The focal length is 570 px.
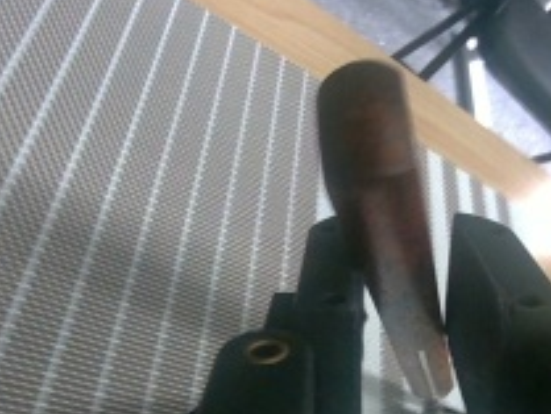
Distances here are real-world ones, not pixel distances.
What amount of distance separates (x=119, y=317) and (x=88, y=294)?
0.035 ft

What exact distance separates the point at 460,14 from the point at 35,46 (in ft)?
3.492

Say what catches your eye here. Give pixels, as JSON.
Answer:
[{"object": "fork handle", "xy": [370, 180]}]

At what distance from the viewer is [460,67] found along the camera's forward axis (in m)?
1.780

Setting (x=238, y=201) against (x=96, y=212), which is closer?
(x=96, y=212)

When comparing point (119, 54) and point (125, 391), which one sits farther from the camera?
point (119, 54)

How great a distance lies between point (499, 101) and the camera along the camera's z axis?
5.807 ft

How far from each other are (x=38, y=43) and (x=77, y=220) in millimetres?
64

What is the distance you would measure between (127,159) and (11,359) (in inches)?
2.90

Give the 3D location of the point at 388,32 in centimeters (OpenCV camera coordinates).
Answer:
(33.9, -51.4, 170.0)

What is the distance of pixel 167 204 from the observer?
0.636ft

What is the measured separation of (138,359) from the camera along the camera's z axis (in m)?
0.162

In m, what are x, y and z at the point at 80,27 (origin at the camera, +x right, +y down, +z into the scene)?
(-0.066, -0.061, 0.212)

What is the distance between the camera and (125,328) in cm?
16.4

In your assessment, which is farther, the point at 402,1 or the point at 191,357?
the point at 402,1

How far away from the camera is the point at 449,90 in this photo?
1.715m

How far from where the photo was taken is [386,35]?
1.680 meters

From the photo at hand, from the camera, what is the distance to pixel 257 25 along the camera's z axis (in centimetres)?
27.4
